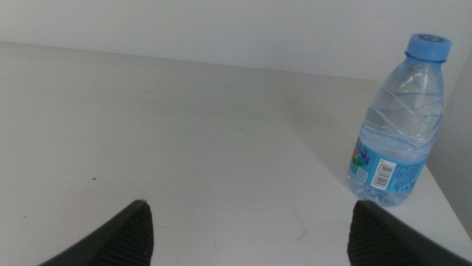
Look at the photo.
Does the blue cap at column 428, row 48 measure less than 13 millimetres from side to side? No
